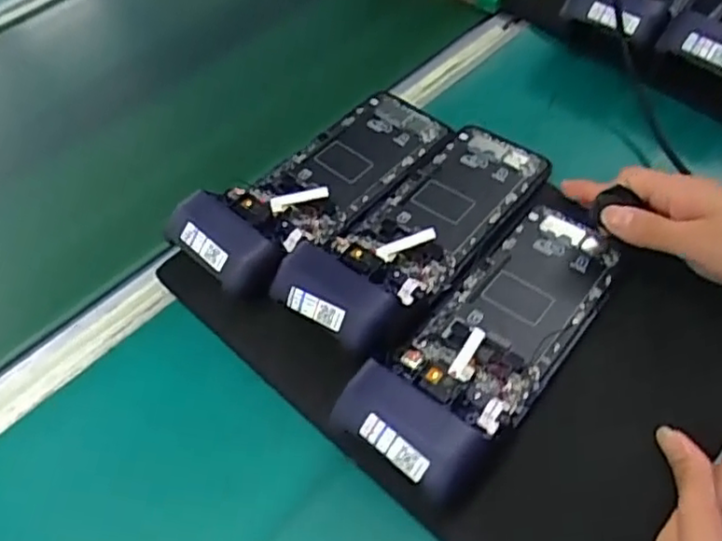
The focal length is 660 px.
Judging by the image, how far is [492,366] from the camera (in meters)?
0.39

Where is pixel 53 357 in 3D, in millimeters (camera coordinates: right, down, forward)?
(-210, 60, 454)

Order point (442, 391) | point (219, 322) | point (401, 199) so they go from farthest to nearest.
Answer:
point (401, 199)
point (219, 322)
point (442, 391)

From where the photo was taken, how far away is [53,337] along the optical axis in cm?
46.3

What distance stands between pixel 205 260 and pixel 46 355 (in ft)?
0.45

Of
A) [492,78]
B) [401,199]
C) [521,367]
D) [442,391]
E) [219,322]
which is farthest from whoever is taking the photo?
[492,78]

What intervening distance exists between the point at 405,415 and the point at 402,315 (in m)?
0.07

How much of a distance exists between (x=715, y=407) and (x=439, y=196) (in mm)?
218

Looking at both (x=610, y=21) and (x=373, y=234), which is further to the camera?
(x=610, y=21)

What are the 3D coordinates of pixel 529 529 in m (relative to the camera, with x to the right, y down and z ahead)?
(0.089, 0.137, 0.352)

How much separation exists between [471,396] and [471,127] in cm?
23.6

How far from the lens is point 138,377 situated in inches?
17.80

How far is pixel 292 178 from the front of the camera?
48.8 centimetres

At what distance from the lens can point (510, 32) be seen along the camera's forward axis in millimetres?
601

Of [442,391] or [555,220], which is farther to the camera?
[555,220]

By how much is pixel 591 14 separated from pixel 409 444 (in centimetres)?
38.0

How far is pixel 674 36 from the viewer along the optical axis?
0.49m

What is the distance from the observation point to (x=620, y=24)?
517mm

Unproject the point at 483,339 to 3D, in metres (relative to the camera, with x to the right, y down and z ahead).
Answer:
(0.072, 0.041, 0.390)

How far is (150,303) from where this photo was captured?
0.47 m

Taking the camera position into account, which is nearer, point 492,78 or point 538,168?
point 538,168

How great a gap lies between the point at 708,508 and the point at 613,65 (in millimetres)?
353

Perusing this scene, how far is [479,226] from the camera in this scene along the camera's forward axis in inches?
17.87
